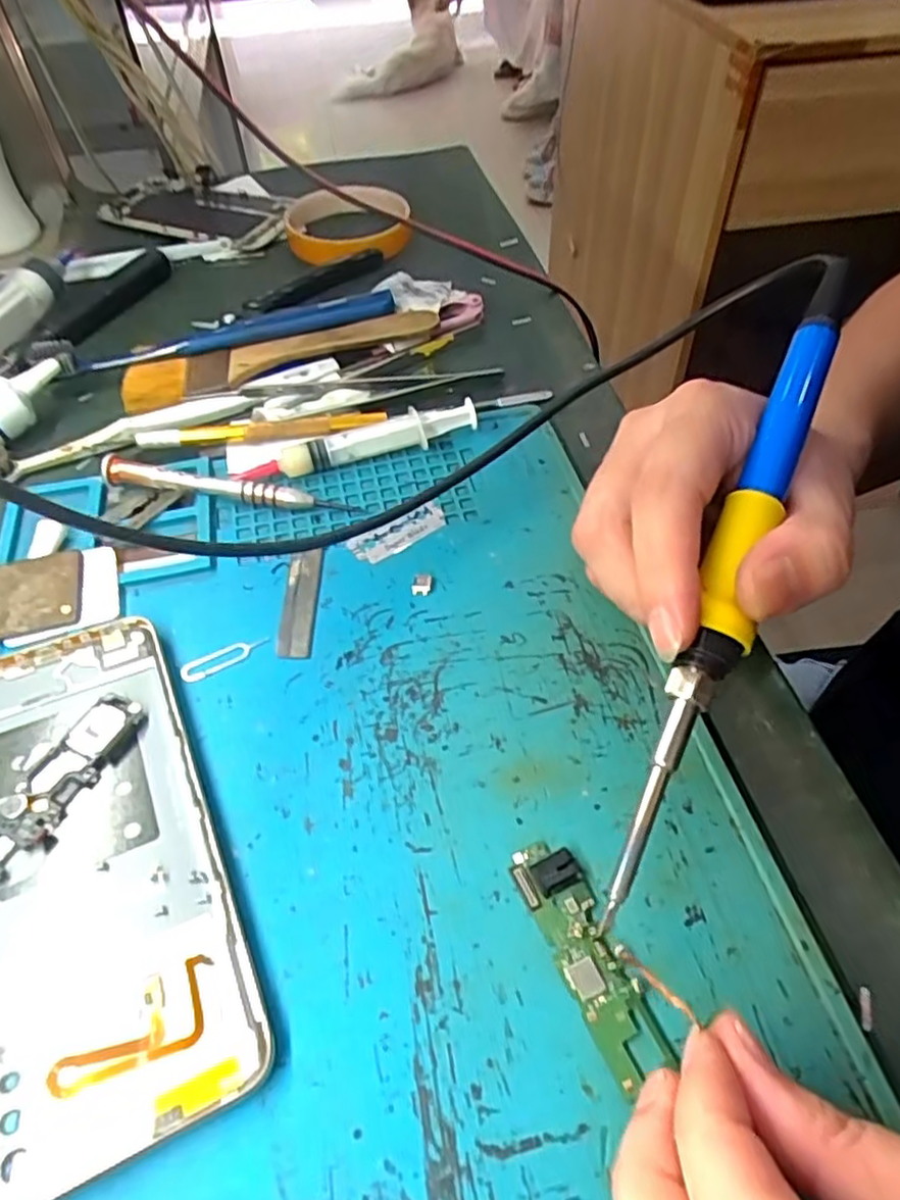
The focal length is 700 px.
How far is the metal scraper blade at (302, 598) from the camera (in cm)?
27.2
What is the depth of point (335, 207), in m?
0.449
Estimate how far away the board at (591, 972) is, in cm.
19.1
